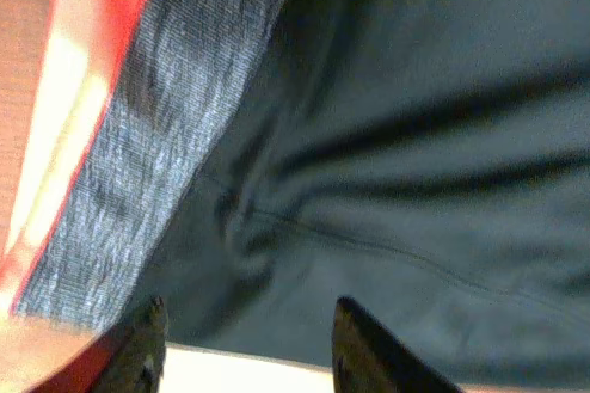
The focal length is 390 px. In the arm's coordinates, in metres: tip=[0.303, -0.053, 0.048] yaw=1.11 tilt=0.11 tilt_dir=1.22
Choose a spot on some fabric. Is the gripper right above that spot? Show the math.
Fabric: pixel (405, 185)
Going straight down, the gripper lands at: (223, 199)
Error right in the image: about 0.072 m
Error up in the image: about 0.003 m
Image right, in the arm's axes = (cos(yaw), sin(yaw)) = (cos(1.11), sin(1.11)) = (0.445, 0.896)
Image up, in the arm's axes = (-sin(yaw), cos(yaw)) = (-0.896, 0.445)
Move = error right * image right + error up * image up = 0.072 * (0.445, 0.896) + 0.003 * (-0.896, 0.445) = (0.029, 0.066) m
Target = tip + move = (0.303, -0.053) + (0.029, 0.066) = (0.332, 0.013) m
Length of the move = sqrt(0.029^2 + 0.066^2) = 0.072 m
Lined up (within 0.02 m)? 0.072 >= 0.02, so no
